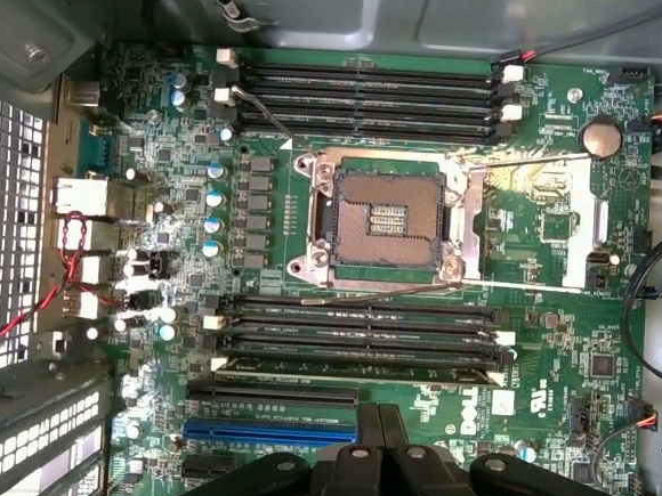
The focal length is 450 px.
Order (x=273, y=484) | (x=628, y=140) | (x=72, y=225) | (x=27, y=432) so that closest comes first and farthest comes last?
(x=273, y=484) → (x=27, y=432) → (x=72, y=225) → (x=628, y=140)

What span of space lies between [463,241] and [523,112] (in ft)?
0.263

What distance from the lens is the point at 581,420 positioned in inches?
9.06

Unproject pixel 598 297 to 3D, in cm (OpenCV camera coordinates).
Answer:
(14.6, 2.7, 23.8)

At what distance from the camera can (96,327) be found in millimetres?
237

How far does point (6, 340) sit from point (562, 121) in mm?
291

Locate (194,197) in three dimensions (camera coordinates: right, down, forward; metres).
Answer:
(-0.074, -0.027, 0.246)

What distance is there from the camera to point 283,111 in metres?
0.243

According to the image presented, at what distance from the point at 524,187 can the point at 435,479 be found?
0.625 feet

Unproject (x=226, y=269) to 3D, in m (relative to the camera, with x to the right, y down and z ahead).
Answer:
(-0.056, 0.012, 0.245)

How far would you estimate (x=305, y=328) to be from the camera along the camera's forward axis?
0.791ft

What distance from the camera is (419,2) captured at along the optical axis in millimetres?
199

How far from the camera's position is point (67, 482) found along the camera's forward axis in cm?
21.0

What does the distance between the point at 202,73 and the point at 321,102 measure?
0.222 feet

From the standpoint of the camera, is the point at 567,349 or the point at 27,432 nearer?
the point at 27,432

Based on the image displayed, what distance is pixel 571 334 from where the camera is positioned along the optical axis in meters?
0.238

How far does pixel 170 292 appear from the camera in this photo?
24.6 centimetres

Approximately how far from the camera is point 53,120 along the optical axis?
21.6 cm

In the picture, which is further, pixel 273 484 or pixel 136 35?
pixel 136 35

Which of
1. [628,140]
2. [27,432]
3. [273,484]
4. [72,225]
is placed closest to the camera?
[273,484]

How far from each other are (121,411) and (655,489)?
303 mm

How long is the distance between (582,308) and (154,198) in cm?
24.1

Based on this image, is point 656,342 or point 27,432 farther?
point 656,342
